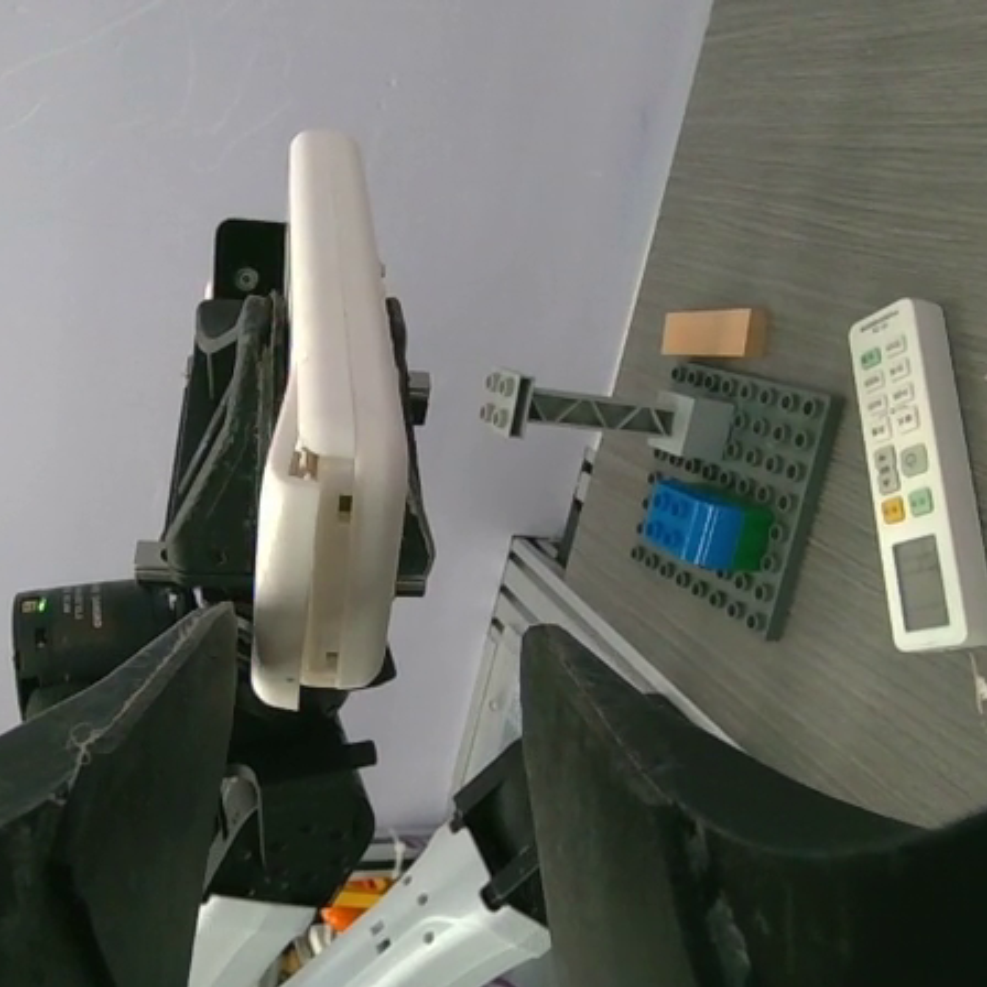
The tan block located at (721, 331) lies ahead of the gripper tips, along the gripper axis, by 13.2 inches.
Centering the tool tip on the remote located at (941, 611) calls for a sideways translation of 8.8 inches to the right.
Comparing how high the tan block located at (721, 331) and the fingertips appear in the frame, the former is higher.
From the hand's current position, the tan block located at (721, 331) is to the right.
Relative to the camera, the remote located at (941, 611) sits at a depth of 14.9 inches.
